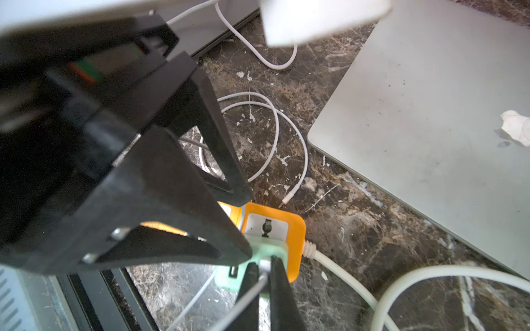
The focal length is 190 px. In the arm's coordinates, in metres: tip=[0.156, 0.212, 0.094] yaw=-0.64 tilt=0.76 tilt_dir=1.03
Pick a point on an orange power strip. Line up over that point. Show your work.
Orange power strip: pixel (297, 243)
Spot straight below the gripper: (273, 249)
Error right in the picture: about 0.020 m
Error up in the picture: about 0.008 m
Picture right, in the arm's axes = (cos(yaw), sin(yaw)) = (cos(-0.64), sin(-0.64)) = (0.802, -0.597)
Picture up, in the arm's axes = (-sin(yaw), cos(yaw)) = (0.597, 0.802)
Move = error right * picture right + error up * picture up = 0.020 * (0.802, -0.597) + 0.008 * (0.597, 0.802) = (0.021, -0.006) m
Goal = tip + move = (0.156, 0.212) + (0.021, -0.006) = (0.177, 0.206) m
Distance to move = sqrt(0.021^2 + (-0.006)^2) = 0.022 m
Lined up to begin with (within 0.02 m)? 0.022 >= 0.02, so no
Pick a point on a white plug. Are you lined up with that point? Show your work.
White plug: pixel (265, 264)
Spot straight below the gripper: (273, 249)
Error right in the picture: about 0.000 m
Error up in the picture: about 0.002 m
Picture right, in the arm's axes = (cos(yaw), sin(yaw)) = (cos(-0.64), sin(-0.64)) = (0.802, -0.597)
Picture up, in the arm's axes = (-sin(yaw), cos(yaw)) = (0.597, 0.802)
Move = error right * picture right + error up * picture up = 0.000 * (0.802, -0.597) + 0.002 * (0.597, 0.802) = (0.001, 0.002) m
Goal = tip + move = (0.156, 0.212) + (0.001, 0.002) = (0.157, 0.214) m
Distance to move = sqrt(0.001^2 + 0.002^2) = 0.002 m
Lined up (within 0.02 m)? 0.002 < 0.02, so yes
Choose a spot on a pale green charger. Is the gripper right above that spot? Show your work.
Pale green charger: pixel (225, 275)
Spot straight below the gripper: (273, 249)
Error right in the picture: about -0.024 m
Error up in the picture: about -0.005 m
Picture right, in the arm's axes = (cos(yaw), sin(yaw)) = (cos(-0.64), sin(-0.64)) = (0.802, -0.597)
Picture up, in the arm's axes = (-sin(yaw), cos(yaw)) = (0.597, 0.802)
Move = error right * picture right + error up * picture up = -0.024 * (0.802, -0.597) + (-0.005) * (0.597, 0.802) = (-0.022, 0.010) m
Goal = tip + move = (0.156, 0.212) + (-0.022, 0.010) = (0.134, 0.222) m
Distance to move = sqrt((-0.022)^2 + 0.010^2) = 0.024 m
Lined up (within 0.02 m)? 0.024 >= 0.02, so no
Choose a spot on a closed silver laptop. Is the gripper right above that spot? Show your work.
Closed silver laptop: pixel (430, 114)
Spot straight below the gripper: (273, 249)
Error right in the picture: about 0.150 m
Error up in the picture: about 0.114 m
Picture right, in the arm's axes = (cos(yaw), sin(yaw)) = (cos(-0.64), sin(-0.64)) = (0.802, -0.597)
Picture up, in the arm's axes = (-sin(yaw), cos(yaw)) = (0.597, 0.802)
Move = error right * picture right + error up * picture up = 0.150 * (0.802, -0.597) + 0.114 * (0.597, 0.802) = (0.188, 0.002) m
Goal = tip + move = (0.156, 0.212) + (0.188, 0.002) = (0.344, 0.214) m
Distance to move = sqrt(0.188^2 + 0.002^2) = 0.188 m
Lined up (within 0.02 m)? 0.188 >= 0.02, so no
